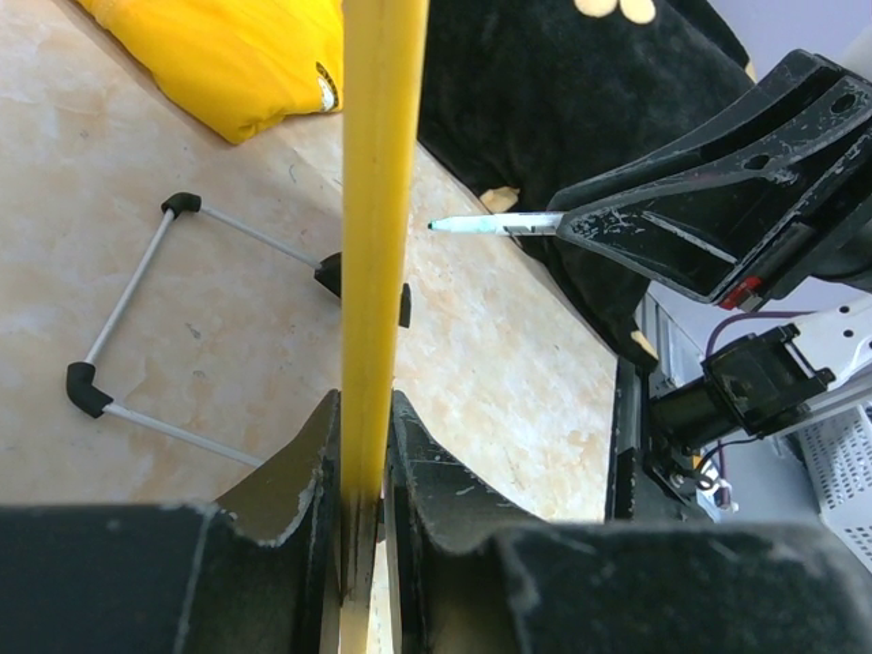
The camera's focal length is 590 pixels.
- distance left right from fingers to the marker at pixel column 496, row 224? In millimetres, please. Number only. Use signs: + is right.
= +60
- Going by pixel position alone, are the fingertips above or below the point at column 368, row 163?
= below
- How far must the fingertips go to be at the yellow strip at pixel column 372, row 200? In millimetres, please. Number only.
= 91
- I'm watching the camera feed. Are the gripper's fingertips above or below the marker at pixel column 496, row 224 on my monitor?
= below
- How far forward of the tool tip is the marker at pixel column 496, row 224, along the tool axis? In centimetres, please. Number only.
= 12.6
